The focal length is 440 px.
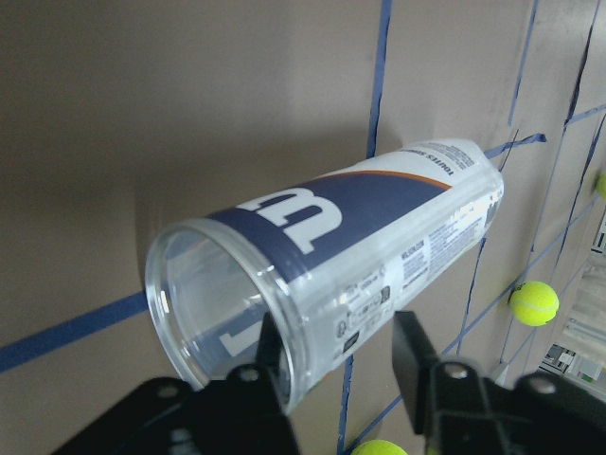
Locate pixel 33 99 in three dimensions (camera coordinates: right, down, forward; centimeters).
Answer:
(-8.4, -3.8, 13.3)

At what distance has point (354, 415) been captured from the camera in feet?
1.274

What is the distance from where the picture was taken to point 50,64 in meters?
0.134

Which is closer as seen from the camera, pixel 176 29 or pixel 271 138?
pixel 176 29

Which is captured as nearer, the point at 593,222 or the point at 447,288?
the point at 447,288

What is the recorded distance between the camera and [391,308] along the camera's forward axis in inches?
7.07

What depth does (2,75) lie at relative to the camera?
4.96 inches

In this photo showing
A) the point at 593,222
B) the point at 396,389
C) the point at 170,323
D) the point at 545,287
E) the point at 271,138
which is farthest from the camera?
the point at 593,222

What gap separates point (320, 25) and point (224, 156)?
0.263 ft

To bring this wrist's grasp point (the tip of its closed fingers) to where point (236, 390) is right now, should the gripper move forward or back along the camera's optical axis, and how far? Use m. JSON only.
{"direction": "back", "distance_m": 0.056}

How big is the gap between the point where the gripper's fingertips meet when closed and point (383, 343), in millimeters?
239

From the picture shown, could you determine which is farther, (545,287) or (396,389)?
(545,287)

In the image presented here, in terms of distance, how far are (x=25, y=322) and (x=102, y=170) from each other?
5.9 centimetres

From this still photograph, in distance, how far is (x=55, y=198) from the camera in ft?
0.483

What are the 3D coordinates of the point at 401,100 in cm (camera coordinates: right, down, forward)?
(5.9, -8.1, 28.6)

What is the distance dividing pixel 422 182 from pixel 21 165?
0.158 meters

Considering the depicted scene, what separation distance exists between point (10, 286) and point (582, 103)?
0.742m

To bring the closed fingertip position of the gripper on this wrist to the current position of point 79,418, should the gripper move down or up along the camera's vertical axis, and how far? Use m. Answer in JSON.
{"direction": "down", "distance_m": 0.041}

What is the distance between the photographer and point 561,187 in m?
0.724

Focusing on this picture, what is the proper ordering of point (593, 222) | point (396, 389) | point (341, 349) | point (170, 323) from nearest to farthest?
point (341, 349), point (170, 323), point (396, 389), point (593, 222)

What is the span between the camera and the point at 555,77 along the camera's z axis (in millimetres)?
516

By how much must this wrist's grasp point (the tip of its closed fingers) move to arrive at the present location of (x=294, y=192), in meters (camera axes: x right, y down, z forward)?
(-0.018, -0.052, 0.016)

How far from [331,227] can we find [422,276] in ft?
0.189

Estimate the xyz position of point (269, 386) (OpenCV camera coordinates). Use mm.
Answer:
(-10, 38, 104)

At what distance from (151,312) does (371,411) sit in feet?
0.977

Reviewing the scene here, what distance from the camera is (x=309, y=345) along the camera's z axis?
0.140 m

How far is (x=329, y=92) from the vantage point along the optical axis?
0.232m
